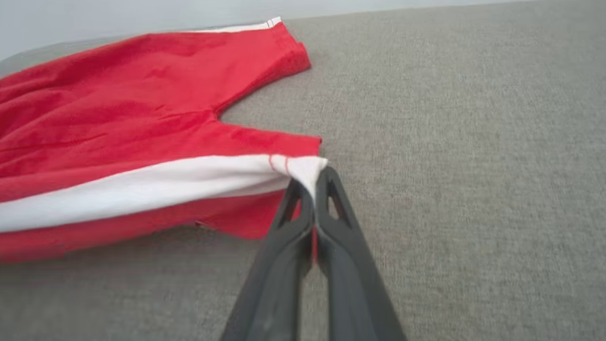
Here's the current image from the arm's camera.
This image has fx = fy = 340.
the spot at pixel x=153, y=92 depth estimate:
0.292 metres.
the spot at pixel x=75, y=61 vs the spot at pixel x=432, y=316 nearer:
The spot at pixel x=432, y=316.
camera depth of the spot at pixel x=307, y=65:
0.284 metres.
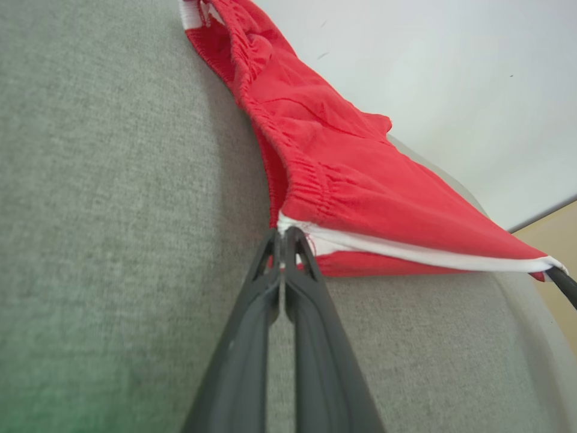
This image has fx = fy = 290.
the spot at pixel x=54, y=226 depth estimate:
0.081 metres.
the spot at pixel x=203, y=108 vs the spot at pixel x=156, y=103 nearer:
The spot at pixel x=156, y=103.
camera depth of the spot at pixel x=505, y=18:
0.501 metres.
